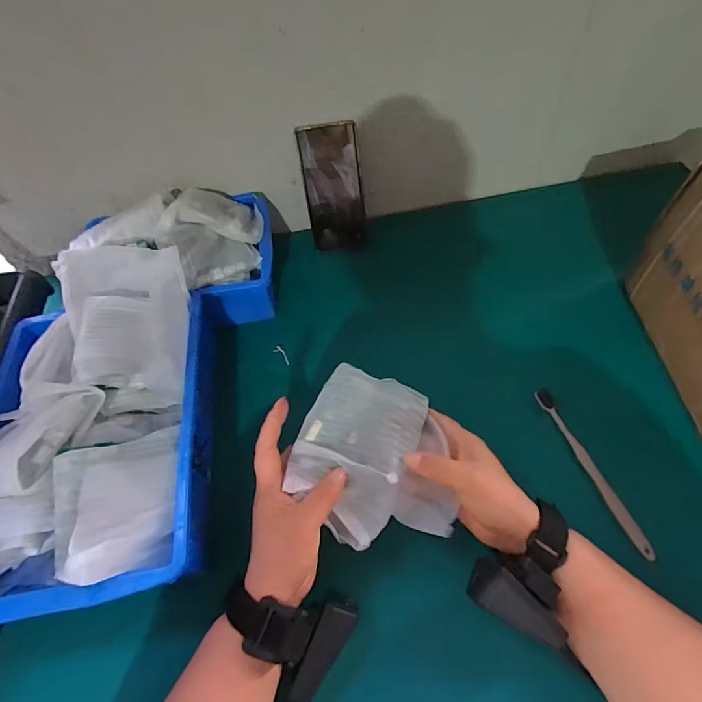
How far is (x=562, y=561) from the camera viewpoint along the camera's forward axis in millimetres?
307

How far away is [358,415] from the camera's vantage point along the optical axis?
1.226 feet

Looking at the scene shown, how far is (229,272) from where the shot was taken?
0.488 metres

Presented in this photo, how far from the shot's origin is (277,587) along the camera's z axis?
305mm

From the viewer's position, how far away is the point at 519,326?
0.516 m

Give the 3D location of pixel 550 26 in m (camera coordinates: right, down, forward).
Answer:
(0.230, -0.374, 0.466)

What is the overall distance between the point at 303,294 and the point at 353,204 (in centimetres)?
14.1

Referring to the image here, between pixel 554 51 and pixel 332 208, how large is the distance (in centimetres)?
32.4

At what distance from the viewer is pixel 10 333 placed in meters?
0.451

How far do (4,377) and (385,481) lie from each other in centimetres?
39.2

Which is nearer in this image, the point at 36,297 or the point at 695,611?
the point at 695,611

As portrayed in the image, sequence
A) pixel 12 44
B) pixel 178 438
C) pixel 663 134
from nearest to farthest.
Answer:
pixel 178 438, pixel 12 44, pixel 663 134

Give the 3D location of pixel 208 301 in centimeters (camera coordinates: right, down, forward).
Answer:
(-17.8, -6.2, 52.3)

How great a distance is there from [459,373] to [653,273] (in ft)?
0.777

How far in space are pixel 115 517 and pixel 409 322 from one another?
0.368 meters

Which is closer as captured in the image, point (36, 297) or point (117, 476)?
point (117, 476)

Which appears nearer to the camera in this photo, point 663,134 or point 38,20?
point 38,20

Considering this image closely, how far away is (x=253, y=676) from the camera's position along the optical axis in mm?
295

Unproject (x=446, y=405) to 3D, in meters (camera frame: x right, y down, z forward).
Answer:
(0.106, 0.060, 0.457)

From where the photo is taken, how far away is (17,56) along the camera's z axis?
1.502 ft

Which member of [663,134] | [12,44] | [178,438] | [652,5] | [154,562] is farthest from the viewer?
[663,134]

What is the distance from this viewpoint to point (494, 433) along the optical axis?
43.6 cm

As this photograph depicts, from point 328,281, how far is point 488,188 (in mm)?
284
